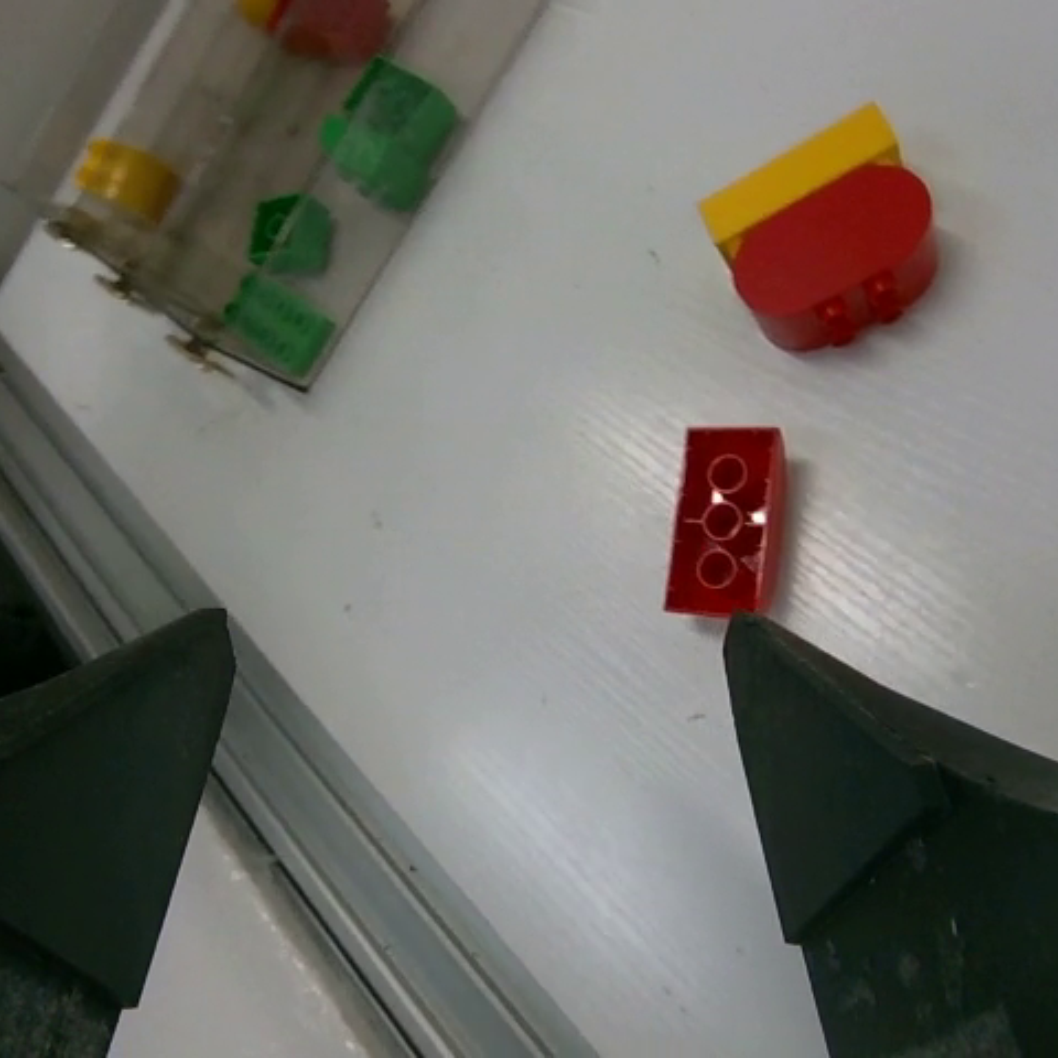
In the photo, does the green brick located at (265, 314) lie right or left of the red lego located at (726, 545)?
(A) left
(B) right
A
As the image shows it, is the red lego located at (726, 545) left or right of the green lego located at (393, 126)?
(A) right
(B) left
A
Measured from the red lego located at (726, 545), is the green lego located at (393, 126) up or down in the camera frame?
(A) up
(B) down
A
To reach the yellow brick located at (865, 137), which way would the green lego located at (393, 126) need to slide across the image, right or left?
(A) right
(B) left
A
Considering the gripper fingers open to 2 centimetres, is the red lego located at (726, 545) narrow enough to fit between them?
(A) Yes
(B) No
B
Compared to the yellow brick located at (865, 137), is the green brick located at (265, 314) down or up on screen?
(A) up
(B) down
B
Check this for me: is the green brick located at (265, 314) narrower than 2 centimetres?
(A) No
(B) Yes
A
